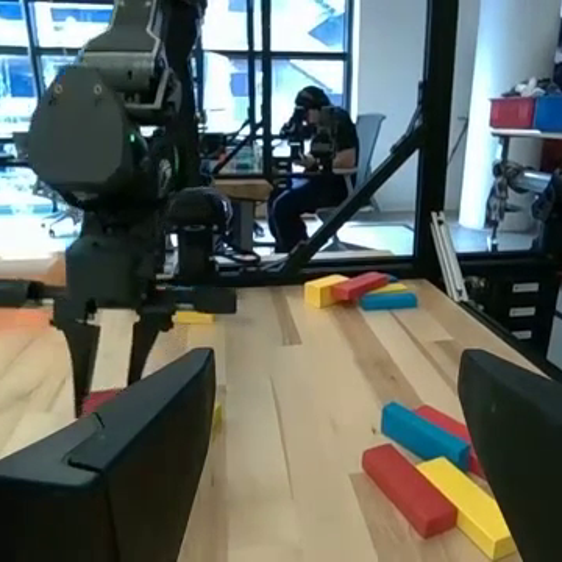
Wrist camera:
If the blue block at column 431, row 444 were moved to the right, would it end up farther from the gripper? Answer: yes
Tell me if the red block at column 409, row 490 is on the left or right side of the fingertips as seen in the image. Answer: right
Does pushing the gripper 0.076 meters ahead make its fingertips undershoot the red block at column 409, row 490? Answer: yes
